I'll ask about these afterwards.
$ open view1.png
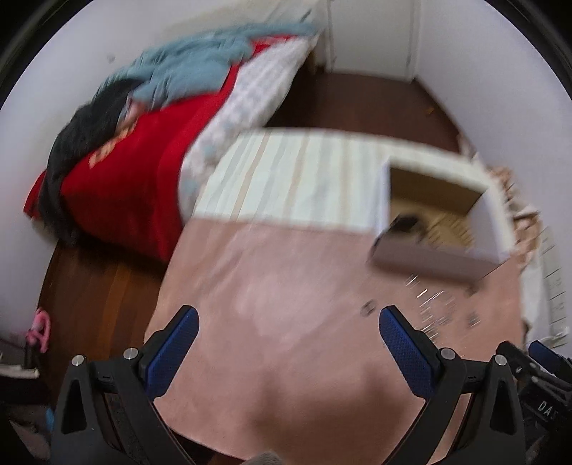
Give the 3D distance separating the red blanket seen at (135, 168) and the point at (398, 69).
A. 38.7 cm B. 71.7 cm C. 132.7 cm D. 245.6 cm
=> D
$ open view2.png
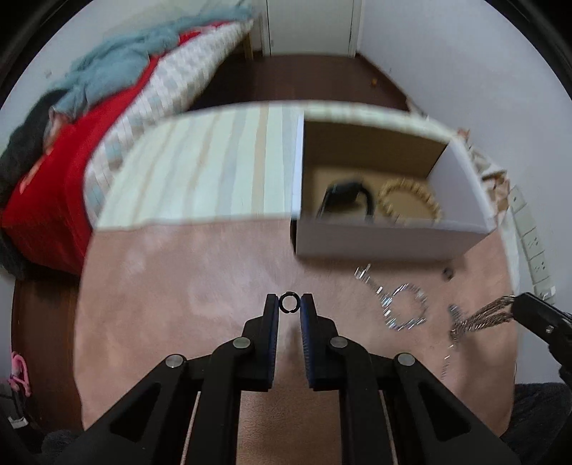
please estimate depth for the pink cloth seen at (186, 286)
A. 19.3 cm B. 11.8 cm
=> A
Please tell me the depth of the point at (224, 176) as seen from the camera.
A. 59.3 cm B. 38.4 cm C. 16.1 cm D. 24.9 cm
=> D
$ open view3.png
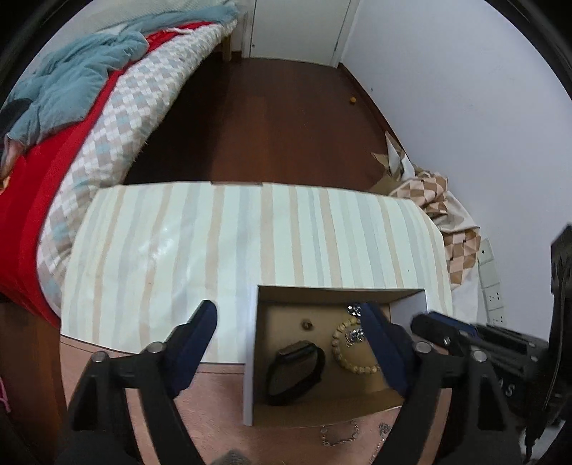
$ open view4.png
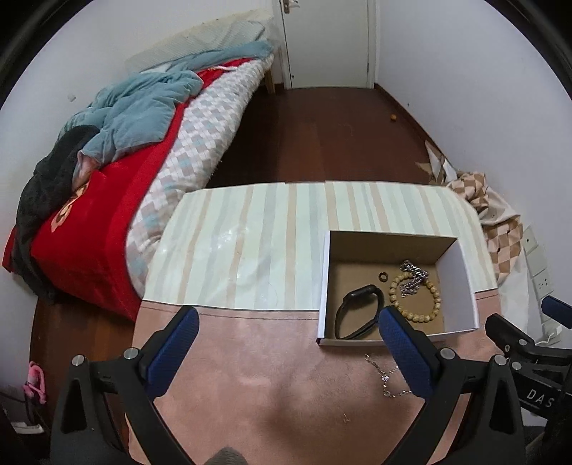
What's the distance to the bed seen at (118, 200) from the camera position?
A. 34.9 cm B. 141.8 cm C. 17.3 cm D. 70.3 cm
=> A
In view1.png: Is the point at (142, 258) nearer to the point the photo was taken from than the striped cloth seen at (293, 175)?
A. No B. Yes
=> A
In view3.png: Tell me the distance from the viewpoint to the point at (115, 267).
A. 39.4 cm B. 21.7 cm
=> B
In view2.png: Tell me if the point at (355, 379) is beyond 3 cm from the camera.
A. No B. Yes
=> B
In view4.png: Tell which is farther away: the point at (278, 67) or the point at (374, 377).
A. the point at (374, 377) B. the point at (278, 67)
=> B
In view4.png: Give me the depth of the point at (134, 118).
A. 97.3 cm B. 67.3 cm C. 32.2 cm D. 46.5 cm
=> D
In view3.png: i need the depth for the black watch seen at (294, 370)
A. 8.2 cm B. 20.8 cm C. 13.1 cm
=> B
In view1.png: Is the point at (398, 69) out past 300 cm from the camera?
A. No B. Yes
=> A
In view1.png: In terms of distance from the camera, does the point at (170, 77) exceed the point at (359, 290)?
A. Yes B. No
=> A
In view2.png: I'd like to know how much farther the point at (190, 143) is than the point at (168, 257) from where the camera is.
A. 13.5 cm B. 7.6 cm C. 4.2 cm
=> B
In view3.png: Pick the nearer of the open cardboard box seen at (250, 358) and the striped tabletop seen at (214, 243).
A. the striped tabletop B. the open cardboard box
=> B
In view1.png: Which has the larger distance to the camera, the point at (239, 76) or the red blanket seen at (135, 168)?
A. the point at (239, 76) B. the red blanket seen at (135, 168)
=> A
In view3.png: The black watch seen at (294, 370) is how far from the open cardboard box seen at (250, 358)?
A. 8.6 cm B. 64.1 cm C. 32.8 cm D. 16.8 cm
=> A
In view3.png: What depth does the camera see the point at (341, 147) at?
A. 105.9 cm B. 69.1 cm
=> A
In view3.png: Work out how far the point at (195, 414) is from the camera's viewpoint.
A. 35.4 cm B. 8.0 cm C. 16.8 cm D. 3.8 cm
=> C
